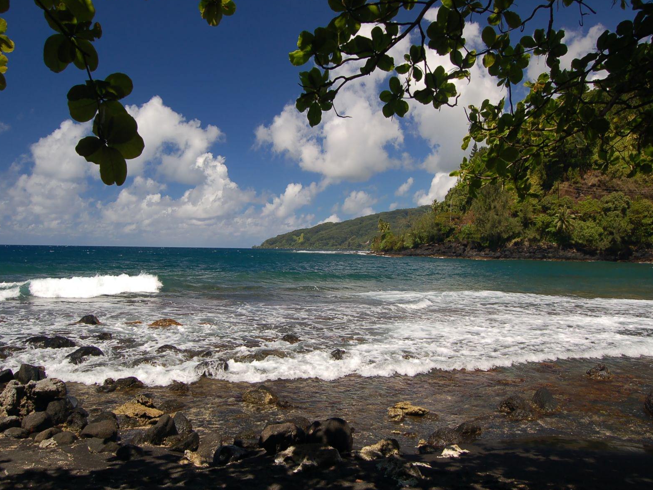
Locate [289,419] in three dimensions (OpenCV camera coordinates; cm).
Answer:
(-54, 253, 523)

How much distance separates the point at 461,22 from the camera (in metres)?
2.03

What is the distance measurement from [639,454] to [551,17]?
4.82m

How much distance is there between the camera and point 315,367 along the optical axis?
7695mm

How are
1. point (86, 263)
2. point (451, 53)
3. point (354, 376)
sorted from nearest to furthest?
point (451, 53)
point (354, 376)
point (86, 263)

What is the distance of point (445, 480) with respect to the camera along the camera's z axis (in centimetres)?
350

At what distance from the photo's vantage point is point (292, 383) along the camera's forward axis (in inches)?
273

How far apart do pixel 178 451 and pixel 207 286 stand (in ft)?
68.7

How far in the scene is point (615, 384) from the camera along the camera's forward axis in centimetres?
679

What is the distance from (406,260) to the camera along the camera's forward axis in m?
67.9

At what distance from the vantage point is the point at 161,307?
16.1 meters

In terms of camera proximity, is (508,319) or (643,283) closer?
(508,319)

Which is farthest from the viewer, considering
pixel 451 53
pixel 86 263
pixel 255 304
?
pixel 86 263

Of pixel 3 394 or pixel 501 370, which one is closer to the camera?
pixel 3 394

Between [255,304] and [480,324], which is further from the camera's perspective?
[255,304]

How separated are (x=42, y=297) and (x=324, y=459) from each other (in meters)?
21.0

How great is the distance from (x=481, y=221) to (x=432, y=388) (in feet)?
264

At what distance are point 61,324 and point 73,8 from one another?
13.8 meters

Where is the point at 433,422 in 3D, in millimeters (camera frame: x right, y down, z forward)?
(1567, 2594, 5286)

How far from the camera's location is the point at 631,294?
2151cm

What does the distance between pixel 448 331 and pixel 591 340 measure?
3.87 meters

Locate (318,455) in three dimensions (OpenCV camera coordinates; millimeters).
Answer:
(-91, 2289, 3928)

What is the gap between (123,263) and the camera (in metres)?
49.9
